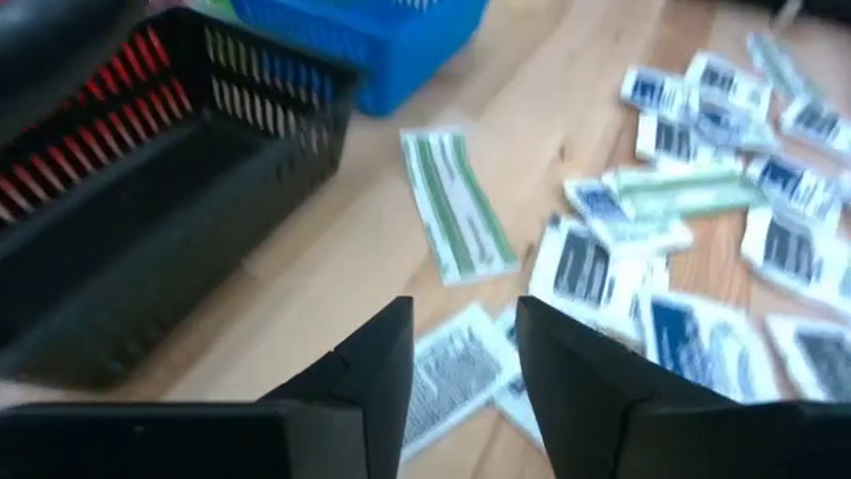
Counting only the direction the gripper points, the blue bin near <396, 37> is ahead of the jaw tips by 115 millimetres.
To reach the white printed packet near <811, 339>, the hand has to go right.
Along the gripper's pointing direction, the white printed packet near <811, 339> lies ahead of the fingertips by 54 millimetres.
